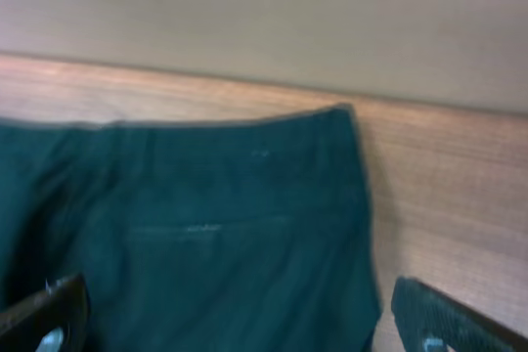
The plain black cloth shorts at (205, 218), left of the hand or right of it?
left

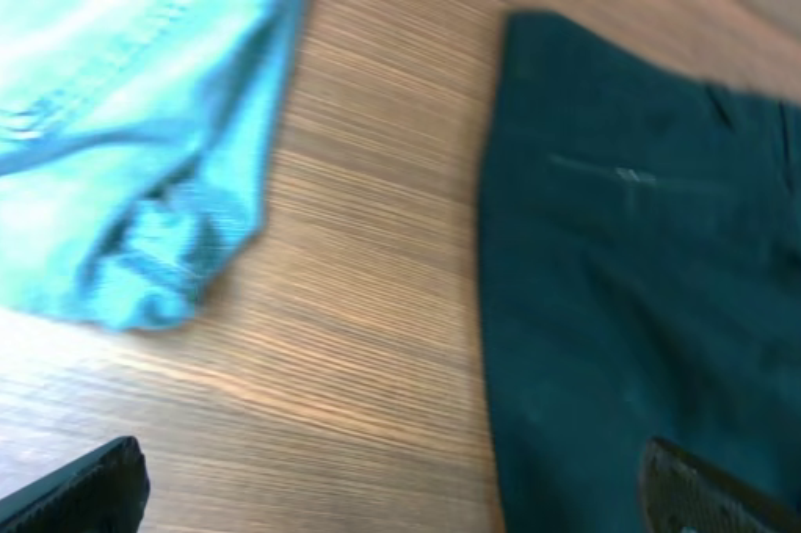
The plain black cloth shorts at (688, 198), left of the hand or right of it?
right

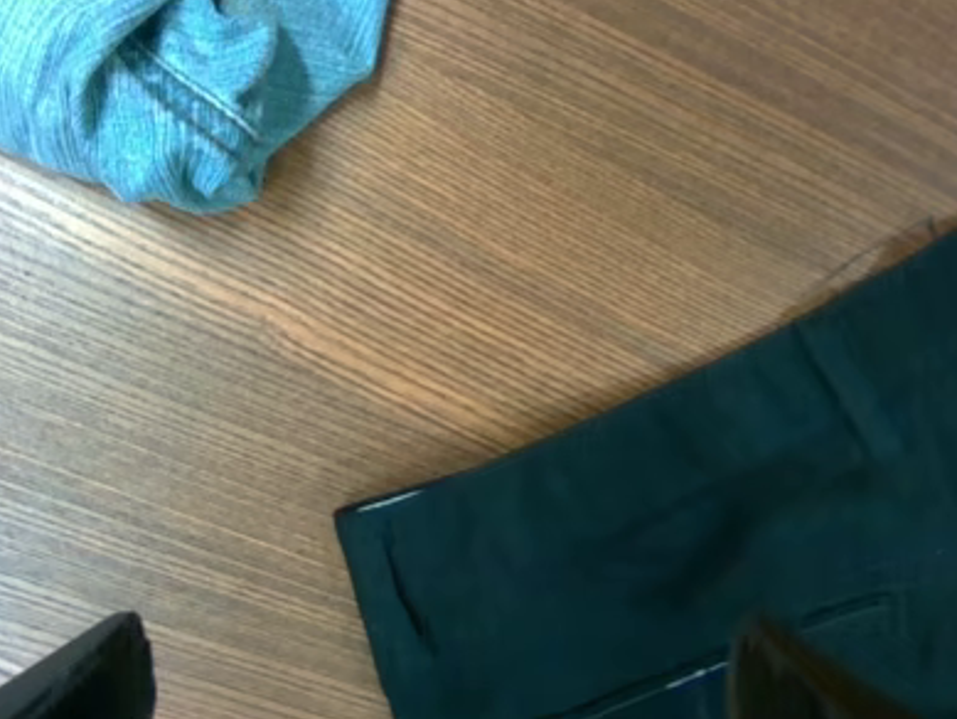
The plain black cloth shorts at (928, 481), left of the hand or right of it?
right

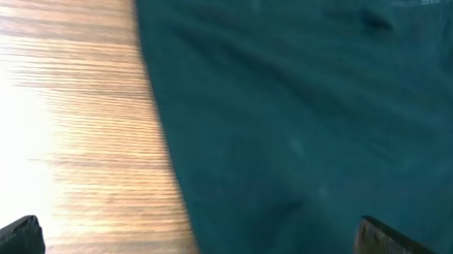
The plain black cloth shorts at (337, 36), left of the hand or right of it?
right

